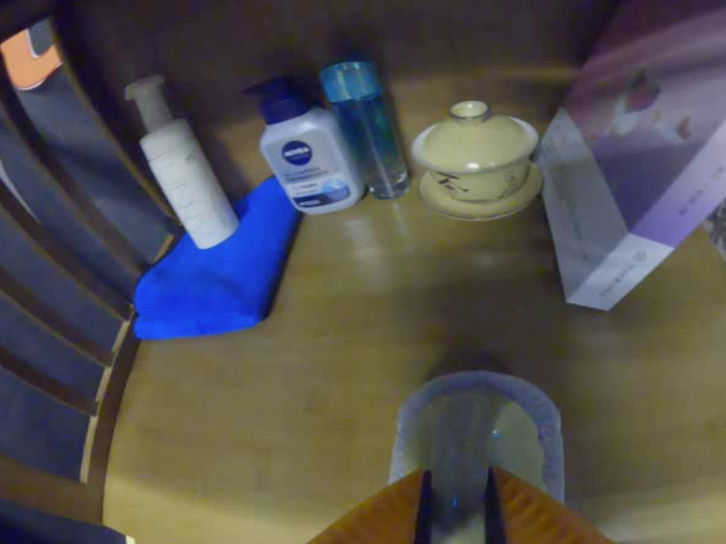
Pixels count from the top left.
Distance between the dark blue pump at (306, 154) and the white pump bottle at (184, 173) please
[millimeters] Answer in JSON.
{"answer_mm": 107}
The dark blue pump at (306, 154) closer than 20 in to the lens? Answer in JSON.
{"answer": true}
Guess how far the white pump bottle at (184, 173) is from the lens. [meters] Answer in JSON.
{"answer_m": 0.296}
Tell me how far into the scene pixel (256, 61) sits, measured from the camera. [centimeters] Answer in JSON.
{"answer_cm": 25.6}
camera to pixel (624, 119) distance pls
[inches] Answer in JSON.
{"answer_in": 6.4}
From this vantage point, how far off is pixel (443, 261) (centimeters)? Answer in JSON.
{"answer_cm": 26.2}
